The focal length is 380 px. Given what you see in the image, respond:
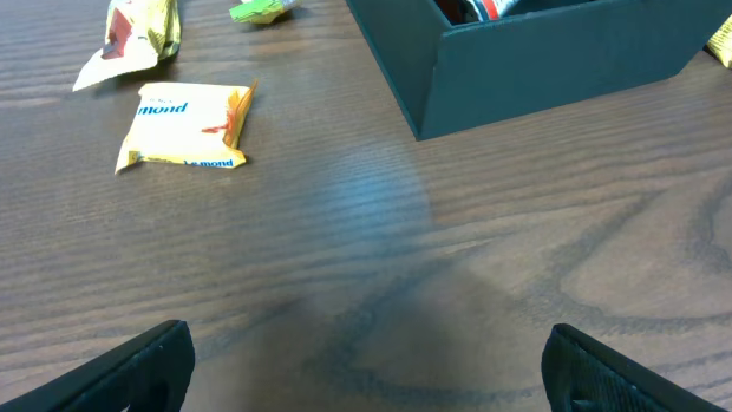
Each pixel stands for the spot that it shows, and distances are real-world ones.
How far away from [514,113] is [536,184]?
5.2cm

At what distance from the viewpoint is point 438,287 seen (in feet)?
0.640

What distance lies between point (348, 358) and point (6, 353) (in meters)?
0.158

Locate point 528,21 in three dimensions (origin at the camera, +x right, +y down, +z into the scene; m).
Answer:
(0.078, -0.089, 0.183)

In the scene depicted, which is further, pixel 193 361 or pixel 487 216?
pixel 487 216

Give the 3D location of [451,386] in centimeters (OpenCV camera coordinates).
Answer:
(3.8, 8.1, 17.1)

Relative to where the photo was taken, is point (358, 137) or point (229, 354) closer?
point (229, 354)

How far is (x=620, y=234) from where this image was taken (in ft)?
0.695

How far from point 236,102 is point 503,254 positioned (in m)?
0.177

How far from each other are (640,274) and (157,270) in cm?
25.3

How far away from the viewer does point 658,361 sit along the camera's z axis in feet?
0.583

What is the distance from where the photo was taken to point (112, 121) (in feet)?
0.816

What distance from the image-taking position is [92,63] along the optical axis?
0.244 metres

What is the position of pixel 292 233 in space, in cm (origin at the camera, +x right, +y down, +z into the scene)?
(-4.0, 1.5, 20.9)

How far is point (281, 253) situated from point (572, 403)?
151 millimetres

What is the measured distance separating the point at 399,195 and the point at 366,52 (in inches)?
5.06

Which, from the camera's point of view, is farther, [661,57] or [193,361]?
[661,57]

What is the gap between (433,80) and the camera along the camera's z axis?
19.8cm

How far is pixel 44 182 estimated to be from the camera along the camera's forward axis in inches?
8.80

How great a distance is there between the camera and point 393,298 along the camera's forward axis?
0.192m

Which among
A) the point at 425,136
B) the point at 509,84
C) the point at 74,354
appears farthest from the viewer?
the point at 425,136

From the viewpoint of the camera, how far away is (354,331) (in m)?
0.183

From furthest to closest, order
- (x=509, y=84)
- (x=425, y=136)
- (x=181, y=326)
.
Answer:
(x=425, y=136) → (x=509, y=84) → (x=181, y=326)
